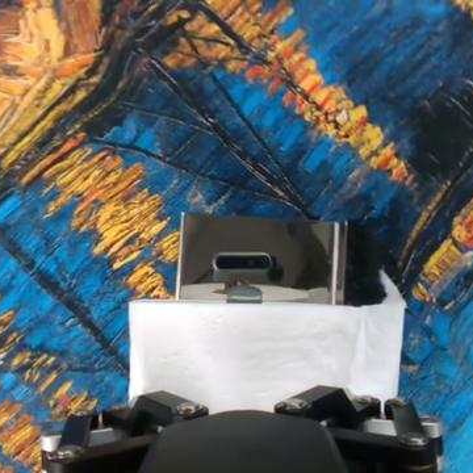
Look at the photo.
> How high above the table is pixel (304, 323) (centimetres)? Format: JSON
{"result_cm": 14.0}
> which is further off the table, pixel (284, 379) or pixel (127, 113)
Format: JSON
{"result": "pixel (284, 379)"}
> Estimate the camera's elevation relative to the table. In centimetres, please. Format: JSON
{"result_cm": 37.6}
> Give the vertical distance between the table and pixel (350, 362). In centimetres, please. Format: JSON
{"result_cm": 13.8}
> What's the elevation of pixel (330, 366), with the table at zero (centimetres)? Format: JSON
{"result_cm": 13.9}
